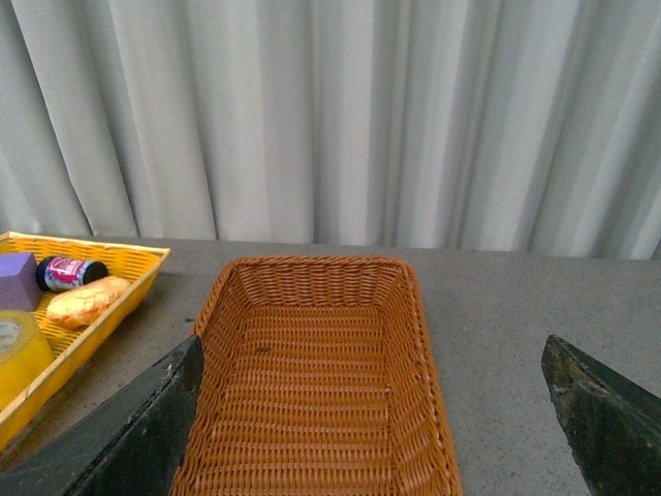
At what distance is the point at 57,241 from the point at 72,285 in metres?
0.10

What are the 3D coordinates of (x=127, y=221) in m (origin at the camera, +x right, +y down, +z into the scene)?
(-0.358, -0.055, 0.719)

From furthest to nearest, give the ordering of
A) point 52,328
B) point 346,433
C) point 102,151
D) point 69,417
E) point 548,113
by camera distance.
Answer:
point 102,151 → point 548,113 → point 52,328 → point 69,417 → point 346,433

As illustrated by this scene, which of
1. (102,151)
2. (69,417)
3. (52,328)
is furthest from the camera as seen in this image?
(102,151)

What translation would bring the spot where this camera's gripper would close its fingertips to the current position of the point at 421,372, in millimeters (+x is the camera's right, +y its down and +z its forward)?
(74, 86, 272)

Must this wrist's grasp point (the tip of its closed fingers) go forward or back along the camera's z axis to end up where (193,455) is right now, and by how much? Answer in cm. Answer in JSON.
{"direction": "forward", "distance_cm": 24.5}

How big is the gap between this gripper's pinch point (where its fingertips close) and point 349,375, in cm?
35.3

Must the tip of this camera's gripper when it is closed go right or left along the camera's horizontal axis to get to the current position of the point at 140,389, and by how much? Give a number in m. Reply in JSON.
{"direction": "left", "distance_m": 0.044}

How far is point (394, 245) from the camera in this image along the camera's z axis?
29.16 inches

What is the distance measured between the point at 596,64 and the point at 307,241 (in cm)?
50.3

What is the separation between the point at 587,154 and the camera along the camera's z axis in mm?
617

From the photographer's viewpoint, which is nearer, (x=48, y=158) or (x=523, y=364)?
(x=523, y=364)

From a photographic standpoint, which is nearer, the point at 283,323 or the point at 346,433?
the point at 346,433

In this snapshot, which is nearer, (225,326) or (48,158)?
(225,326)

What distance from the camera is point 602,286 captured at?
602 mm

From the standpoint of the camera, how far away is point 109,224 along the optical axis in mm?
716

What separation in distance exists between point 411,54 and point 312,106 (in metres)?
0.16

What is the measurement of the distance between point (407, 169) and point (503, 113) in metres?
0.16

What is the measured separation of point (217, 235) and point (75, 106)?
284 millimetres

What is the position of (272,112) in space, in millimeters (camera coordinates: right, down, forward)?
(-85, -203, 592)

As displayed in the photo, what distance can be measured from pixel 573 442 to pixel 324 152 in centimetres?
60.2

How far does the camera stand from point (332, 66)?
1.908 ft

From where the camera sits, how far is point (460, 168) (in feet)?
2.17

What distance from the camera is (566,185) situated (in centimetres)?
65.7

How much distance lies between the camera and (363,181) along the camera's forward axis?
0.65 metres

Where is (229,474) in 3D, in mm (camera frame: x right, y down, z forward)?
(-84, 185, 340)

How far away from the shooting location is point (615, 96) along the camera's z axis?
0.56 m
